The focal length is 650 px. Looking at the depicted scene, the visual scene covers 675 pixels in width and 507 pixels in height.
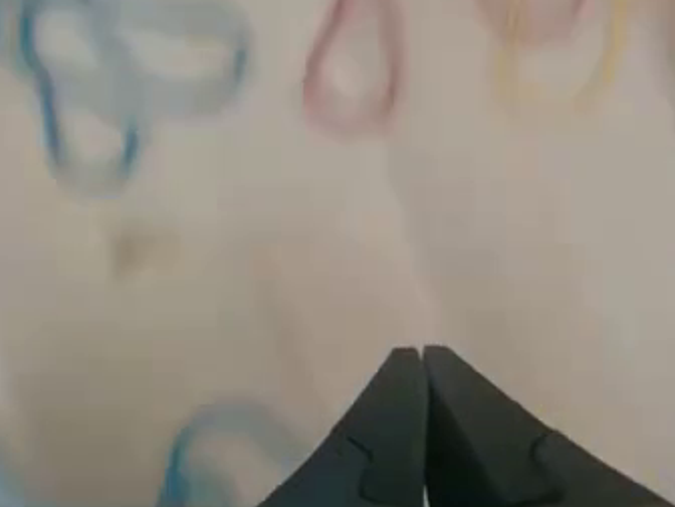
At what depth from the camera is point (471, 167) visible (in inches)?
8.30

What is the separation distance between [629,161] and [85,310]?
0.18 metres

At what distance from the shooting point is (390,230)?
0.21m

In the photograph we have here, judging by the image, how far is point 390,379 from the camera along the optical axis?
0.315 feet

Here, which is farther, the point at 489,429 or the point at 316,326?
the point at 316,326

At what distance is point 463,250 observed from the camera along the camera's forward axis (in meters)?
0.21

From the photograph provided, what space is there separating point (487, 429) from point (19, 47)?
0.673ft

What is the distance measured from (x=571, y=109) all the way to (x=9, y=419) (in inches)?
8.23

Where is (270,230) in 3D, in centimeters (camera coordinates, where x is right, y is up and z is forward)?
(-2.2, 0.7, 21.2)

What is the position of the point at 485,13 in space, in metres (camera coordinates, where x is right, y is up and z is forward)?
(0.048, 0.077, 0.212)

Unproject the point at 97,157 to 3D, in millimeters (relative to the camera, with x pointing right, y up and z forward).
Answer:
(-78, 31, 215)

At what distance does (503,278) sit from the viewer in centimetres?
20.9

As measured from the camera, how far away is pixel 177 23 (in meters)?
0.21

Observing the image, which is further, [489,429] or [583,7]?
[583,7]

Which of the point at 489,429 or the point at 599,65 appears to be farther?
the point at 599,65

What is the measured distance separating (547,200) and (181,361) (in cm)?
12.9

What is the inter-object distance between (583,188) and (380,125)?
68 mm

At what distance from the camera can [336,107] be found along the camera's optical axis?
0.21 metres

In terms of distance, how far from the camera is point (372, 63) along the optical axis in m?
0.21

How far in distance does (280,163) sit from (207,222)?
0.099 feet

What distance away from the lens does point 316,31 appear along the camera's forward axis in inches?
8.41
